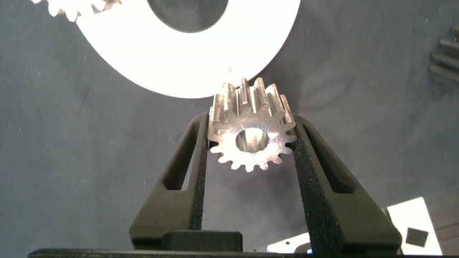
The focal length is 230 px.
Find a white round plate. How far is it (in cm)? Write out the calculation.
Position in the image: (214, 61)
Edge pixels: (95, 49), (279, 49)
Size in the image = 279 − 95 = 184 px
Actual size ≈ 12.3 cm
Depth = focal length × actual size ÷ size in the image = 230 × 12.3 ÷ 184 = 15.4 cm
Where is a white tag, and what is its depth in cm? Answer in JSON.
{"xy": [423, 226], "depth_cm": 34.4}
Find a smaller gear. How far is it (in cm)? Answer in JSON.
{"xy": [247, 113], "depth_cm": 10.0}
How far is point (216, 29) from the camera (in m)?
0.152
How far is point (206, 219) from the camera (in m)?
0.266
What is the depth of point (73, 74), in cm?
16.3
